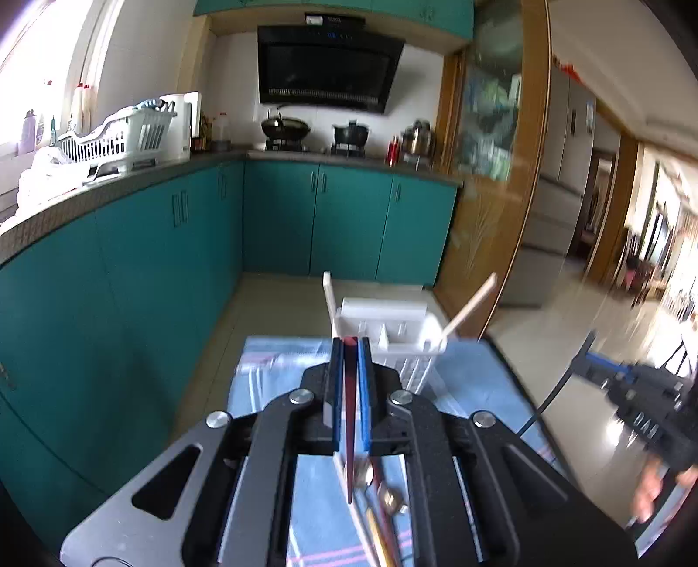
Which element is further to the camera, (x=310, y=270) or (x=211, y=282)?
(x=310, y=270)

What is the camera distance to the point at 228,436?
62mm

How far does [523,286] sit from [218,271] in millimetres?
1975

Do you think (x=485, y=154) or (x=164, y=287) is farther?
(x=485, y=154)

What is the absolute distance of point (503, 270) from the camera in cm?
110.5

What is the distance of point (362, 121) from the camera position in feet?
5.65

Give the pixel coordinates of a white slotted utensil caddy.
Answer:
[393, 340]

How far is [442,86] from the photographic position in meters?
1.62

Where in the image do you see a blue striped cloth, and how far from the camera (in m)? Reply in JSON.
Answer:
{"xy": [271, 362], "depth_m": 0.453}

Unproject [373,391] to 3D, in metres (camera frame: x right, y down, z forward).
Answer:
(0.008, 0.037, 0.082)

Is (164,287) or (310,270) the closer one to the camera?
(164,287)

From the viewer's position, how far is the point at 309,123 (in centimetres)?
168.1

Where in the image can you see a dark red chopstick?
[349,418]

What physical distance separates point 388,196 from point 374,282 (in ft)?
1.87

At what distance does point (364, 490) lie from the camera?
0.27 m

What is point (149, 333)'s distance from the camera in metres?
0.59

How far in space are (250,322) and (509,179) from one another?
1457 millimetres

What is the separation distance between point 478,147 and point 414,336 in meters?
1.44

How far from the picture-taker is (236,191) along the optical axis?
127.4 centimetres

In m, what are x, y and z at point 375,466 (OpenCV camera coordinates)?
(0.037, 0.264, 0.304)
